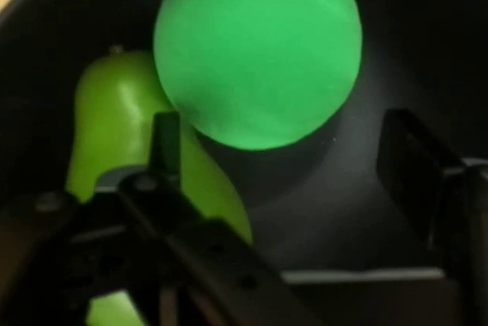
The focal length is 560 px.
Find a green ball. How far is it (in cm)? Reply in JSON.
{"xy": [257, 31], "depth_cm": 14.6}
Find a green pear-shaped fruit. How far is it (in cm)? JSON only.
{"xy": [121, 99], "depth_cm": 16.8}
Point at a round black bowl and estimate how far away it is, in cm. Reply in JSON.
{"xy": [456, 66], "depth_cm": 17.3}
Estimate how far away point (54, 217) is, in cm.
10.7
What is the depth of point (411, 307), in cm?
8.7
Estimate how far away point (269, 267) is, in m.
0.09
